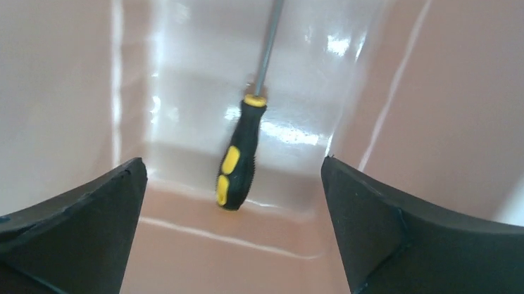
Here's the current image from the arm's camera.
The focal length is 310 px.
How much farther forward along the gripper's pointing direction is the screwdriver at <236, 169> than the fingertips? 6.1 cm
